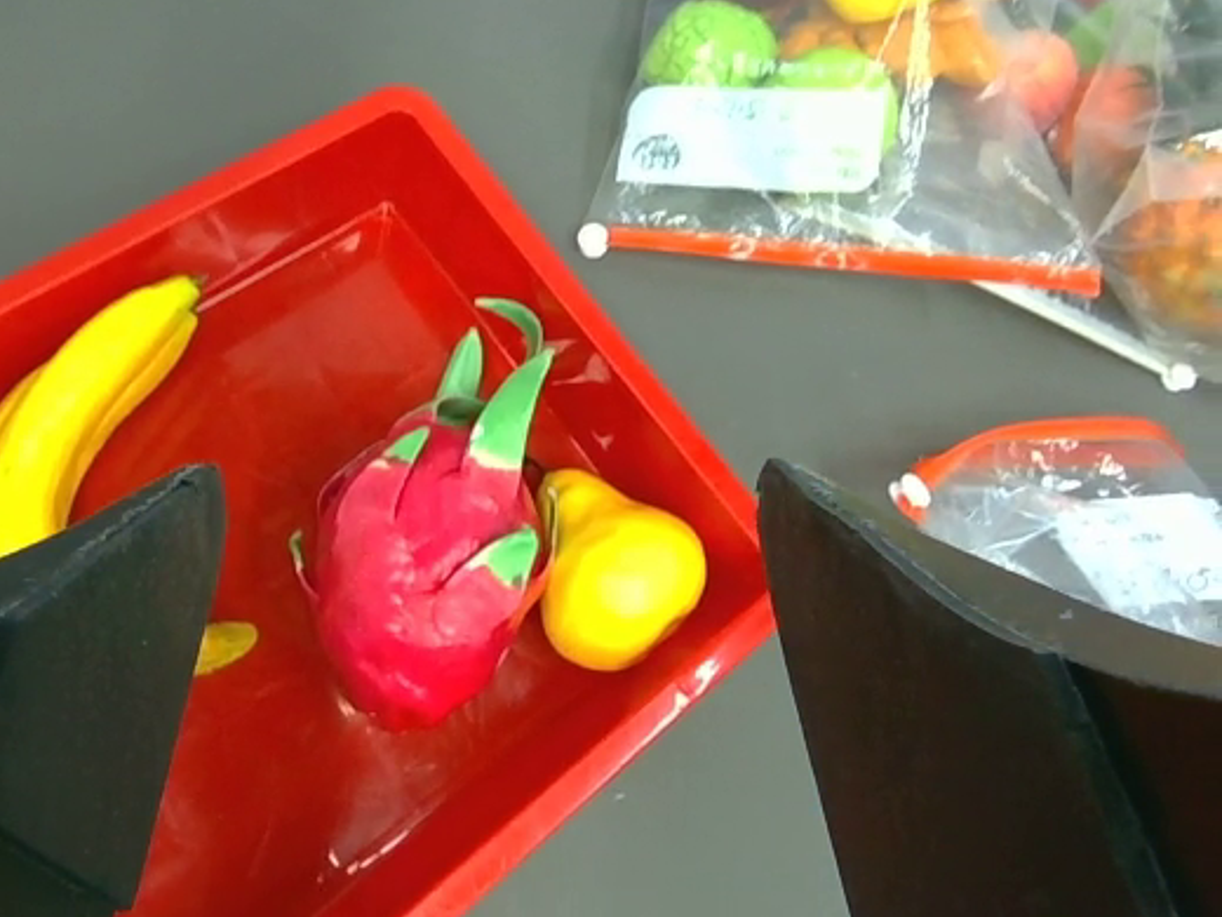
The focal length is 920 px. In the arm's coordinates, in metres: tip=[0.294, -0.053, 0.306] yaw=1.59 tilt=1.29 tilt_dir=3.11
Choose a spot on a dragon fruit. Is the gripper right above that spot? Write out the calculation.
Dragon fruit: pixel (419, 565)
Spot straight below the gripper: (393, 642)
Gap right in the picture ≈ 0.007 m
Gap up in the picture ≈ 0.026 m
Picture right, in the arm's axes = (cos(yaw), sin(yaw)) = (cos(1.59), sin(1.59)) = (-0.019, 1.000)
Picture up, in the arm's axes = (-sin(yaw), cos(yaw)) = (-1.000, -0.019)
Move = gap right · picture right + gap up · picture up = 0.007 · (-0.019, 1.000) + 0.026 · (-1.000, -0.019) = (-0.026, 0.007) m
Goal = tip + move = (0.294, -0.053) + (-0.026, 0.007) = (0.268, -0.046) m
Length of the move = √((-0.026)² + 0.007²) = 0.027 m
Lined up (within 0.02 m)? 0.027 ≥ 0.02, so no
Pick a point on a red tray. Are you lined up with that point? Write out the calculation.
Red tray: pixel (346, 245)
Spot straight below the gripper: (393, 642)
Gap right in the picture ≈ -0.028 m
Gap up in the picture ≈ 0.207 m
Picture right, in the arm's axes = (cos(yaw), sin(yaw)) = (cos(1.59), sin(1.59)) = (-0.019, 1.000)
Picture up, in the arm's axes = (-sin(yaw), cos(yaw)) = (-1.000, -0.019)
Move = gap right · picture right + gap up · picture up = -0.028 · (-0.019, 1.000) + 0.207 · (-1.000, -0.019) = (-0.206, -0.032) m
Goal = tip + move = (0.294, -0.053) + (-0.206, -0.032) = (0.088, -0.085) m
Length of the move = √((-0.206)² + (-0.032)²) = 0.208 m
Lined up (within 0.02 m)? 0.208 ≥ 0.02, so no
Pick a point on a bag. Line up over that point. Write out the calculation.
Bag: pixel (854, 71)
Spot straight below the gripper: (393, 642)
Gap right in the picture ≈ 0.227 m
Gap up in the picture ≈ 0.291 m
Picture right, in the arm's axes = (cos(yaw), sin(yaw)) = (cos(1.59), sin(1.59)) = (-0.019, 1.000)
Picture up, in the arm's axes = (-sin(yaw), cos(yaw)) = (-1.000, -0.019)
Move = gap right · picture right + gap up · picture up = 0.227 · (-0.019, 1.000) + 0.291 · (-1.000, -0.019) = (-0.295, 0.221) m
Goal = tip + move = (0.294, -0.053) + (-0.295, 0.221) = (-0.001, 0.168) m
Length of the move = √((-0.295)² + 0.221²) = 0.369 m
Lined up before moving (within 0.02 m)? 0.369 ≥ 0.02, so no
